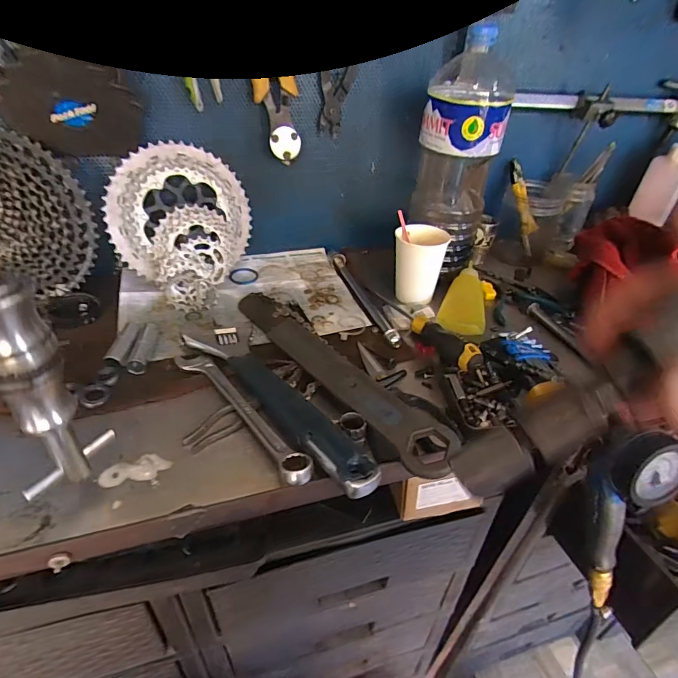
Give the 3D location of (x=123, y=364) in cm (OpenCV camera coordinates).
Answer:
(-22.2, 2.7, 44.1)

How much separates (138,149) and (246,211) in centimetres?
14.7

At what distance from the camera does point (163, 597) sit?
0.409 meters

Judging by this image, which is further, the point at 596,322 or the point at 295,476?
the point at 295,476

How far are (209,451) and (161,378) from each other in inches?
4.42

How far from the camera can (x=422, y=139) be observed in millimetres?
540

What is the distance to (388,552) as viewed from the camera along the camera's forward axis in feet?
1.577

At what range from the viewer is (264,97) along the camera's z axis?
0.510 m

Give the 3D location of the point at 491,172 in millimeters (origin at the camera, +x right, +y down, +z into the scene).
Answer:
(246, -268, 688)

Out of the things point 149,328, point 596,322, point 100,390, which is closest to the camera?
point 596,322

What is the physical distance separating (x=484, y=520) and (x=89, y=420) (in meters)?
0.444

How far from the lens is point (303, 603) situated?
503mm

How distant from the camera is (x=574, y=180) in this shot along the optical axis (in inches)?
26.71

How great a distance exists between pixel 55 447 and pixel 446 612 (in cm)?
61.9

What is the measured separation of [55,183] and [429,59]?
0.477 metres

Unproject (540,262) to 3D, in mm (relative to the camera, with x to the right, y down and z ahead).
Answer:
(323, -122, 683)

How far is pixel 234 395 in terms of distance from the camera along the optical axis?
1.329ft

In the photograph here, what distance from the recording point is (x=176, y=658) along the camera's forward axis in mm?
489

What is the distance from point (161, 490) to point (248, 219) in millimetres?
386

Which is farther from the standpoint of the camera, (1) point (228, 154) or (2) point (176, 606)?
(1) point (228, 154)

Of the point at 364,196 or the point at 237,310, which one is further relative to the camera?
the point at 364,196

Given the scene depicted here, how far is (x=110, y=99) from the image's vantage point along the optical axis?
1.499 feet

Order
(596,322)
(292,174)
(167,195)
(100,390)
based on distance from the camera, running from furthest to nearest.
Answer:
1. (292,174)
2. (167,195)
3. (100,390)
4. (596,322)
